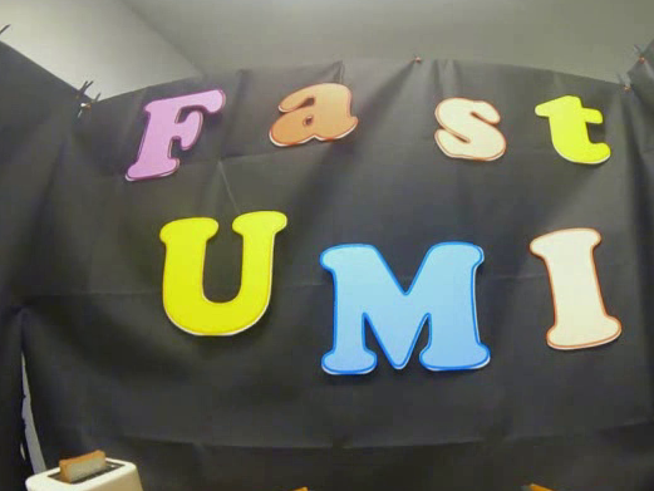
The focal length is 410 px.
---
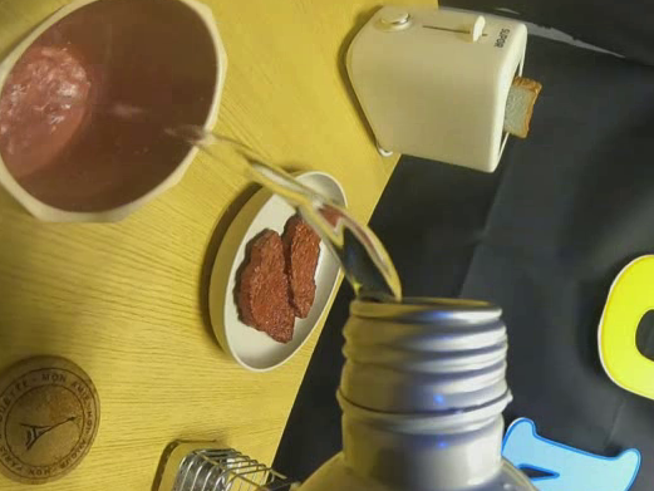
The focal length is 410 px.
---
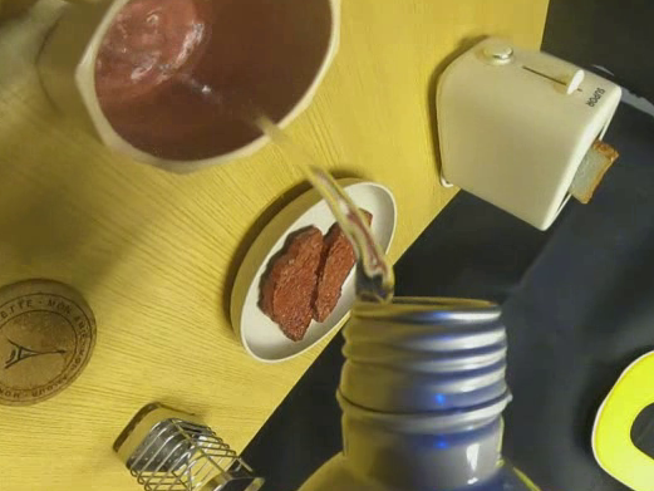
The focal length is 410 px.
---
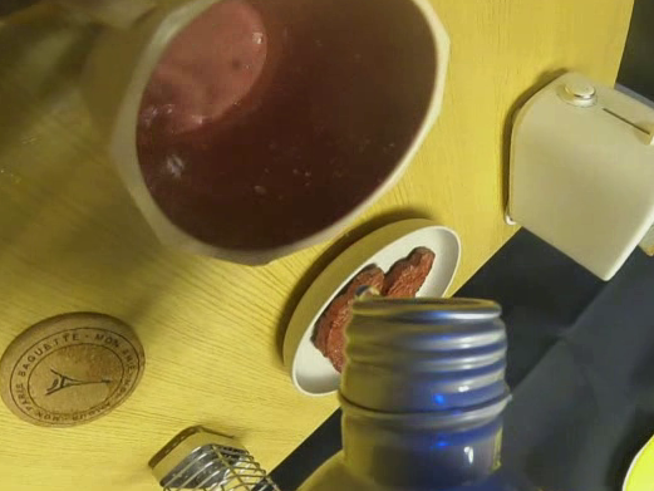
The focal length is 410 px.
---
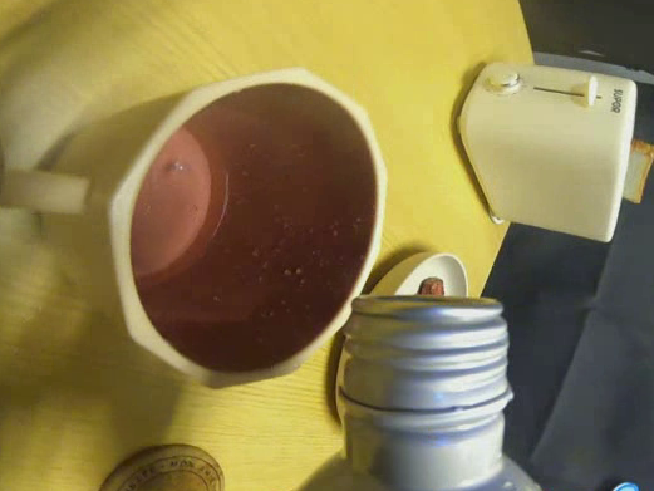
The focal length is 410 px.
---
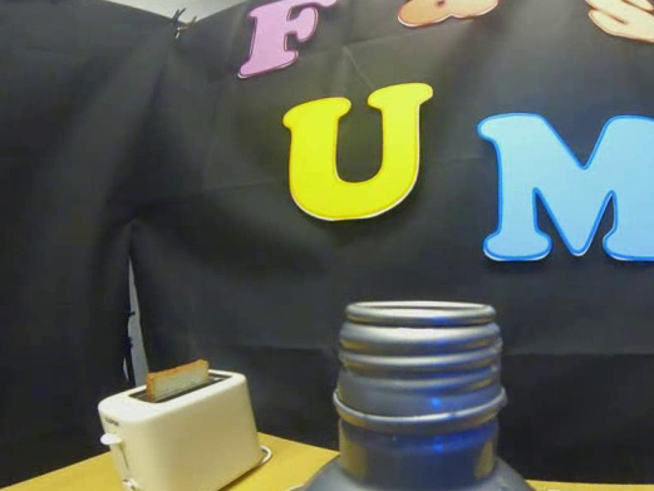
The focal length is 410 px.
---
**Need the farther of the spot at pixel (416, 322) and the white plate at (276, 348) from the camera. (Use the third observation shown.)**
white plate at (276, 348)

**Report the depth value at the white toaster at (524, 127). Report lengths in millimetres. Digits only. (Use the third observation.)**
350

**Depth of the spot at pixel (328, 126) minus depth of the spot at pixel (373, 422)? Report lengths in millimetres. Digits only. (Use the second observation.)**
362

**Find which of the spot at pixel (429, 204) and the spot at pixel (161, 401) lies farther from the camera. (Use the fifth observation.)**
spot at pixel (429, 204)

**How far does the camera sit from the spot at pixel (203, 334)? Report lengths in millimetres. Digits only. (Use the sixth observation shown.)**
919

